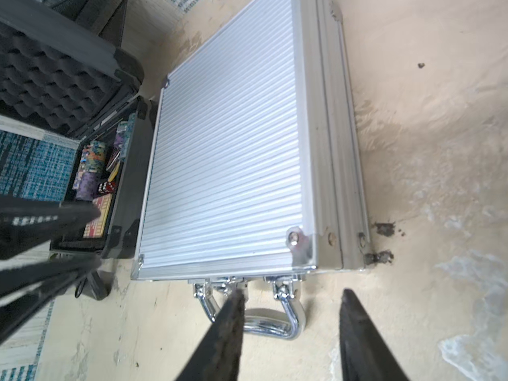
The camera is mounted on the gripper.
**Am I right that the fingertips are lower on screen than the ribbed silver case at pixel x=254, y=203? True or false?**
True.

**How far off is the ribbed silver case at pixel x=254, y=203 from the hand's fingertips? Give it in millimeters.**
Estimated at 85 millimeters.

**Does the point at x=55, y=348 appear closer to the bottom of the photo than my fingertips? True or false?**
True.

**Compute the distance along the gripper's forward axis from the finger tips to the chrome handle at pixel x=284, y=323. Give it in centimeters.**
The chrome handle at pixel x=284, y=323: 6.5 centimeters.

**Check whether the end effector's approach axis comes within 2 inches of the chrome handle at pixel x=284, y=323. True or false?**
false

